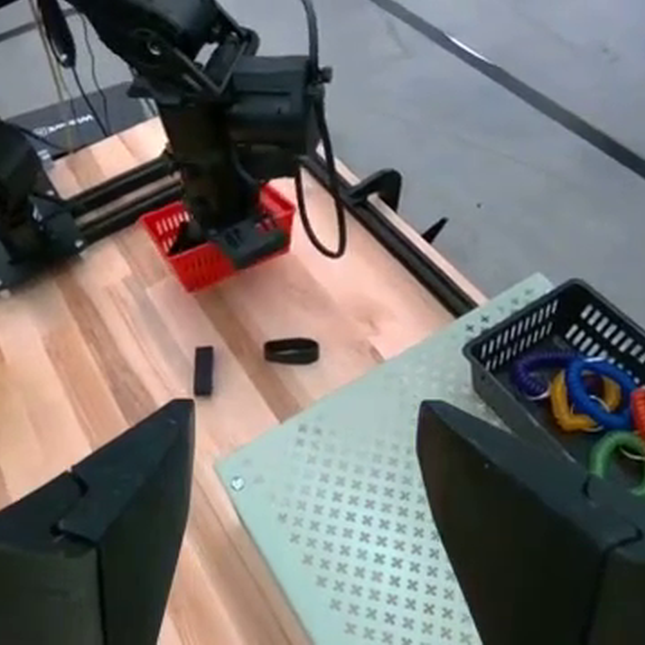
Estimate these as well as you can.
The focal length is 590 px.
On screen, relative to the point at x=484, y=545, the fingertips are higher.
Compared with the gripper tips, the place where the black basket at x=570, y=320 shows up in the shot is higher.
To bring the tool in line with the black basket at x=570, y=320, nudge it right.
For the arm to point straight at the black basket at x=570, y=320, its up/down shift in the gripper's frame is 9.7 cm down.
